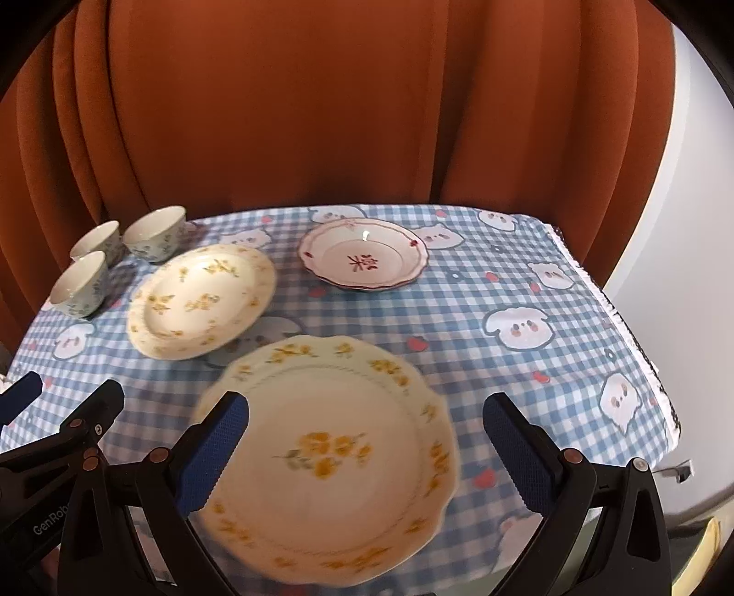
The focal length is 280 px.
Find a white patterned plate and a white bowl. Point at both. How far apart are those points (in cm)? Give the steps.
White patterned plate: at (358, 253), depth ≈ 41.5 cm
White bowl: at (154, 236), depth ≈ 32.9 cm
Difference across the image ≈ 31.0 cm
Depth difference = 41.5 − 32.9 = 8.6 cm
Straight-line distance = √(difference across the image² + depth difference²) = √(31.0² + 8.6²) = 32.2 cm
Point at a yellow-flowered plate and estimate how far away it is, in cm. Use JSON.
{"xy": [210, 292], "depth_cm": 33.8}
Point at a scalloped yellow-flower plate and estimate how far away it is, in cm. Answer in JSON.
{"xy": [340, 478], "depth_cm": 19.9}
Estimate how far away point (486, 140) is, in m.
0.448
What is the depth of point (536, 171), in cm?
50.2
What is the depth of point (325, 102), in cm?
37.5
